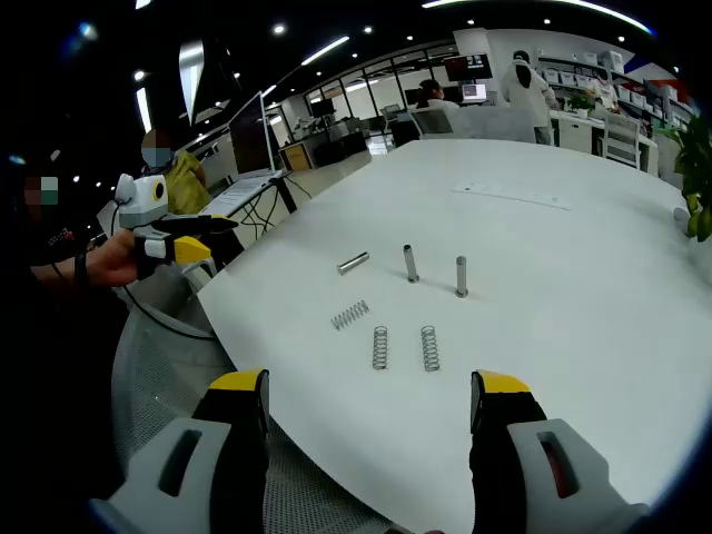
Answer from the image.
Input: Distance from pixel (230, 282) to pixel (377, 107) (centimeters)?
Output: 587.7 cm.
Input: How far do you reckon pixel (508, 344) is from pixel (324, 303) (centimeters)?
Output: 26.5 cm.
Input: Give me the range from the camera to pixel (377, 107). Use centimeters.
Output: 473.7 cm.
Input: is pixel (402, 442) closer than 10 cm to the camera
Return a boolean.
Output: False
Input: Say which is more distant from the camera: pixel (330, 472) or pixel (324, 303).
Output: Pixel (324, 303).
